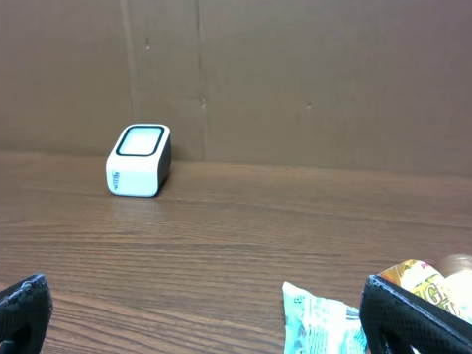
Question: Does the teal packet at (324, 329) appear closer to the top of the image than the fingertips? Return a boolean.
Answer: False.

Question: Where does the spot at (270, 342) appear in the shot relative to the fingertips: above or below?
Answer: Below.

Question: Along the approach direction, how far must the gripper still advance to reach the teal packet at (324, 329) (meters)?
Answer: Roughly 0.112 meters.

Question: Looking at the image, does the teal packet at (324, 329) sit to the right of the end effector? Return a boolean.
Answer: True

